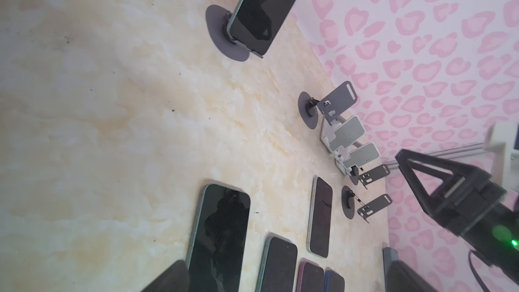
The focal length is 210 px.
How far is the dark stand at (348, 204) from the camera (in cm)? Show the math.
Physical span ≈ 8.0 cm
Edge pixels: (348, 187), (348, 218)
Span in the image = 218 − 187 = 31 px
Depth = focal length × physical span ÷ span in the image = 210 × 8.0 ÷ 31 = 54.2 cm
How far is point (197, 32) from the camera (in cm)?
29.1
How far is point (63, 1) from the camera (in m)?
0.184
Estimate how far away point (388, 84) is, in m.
0.671
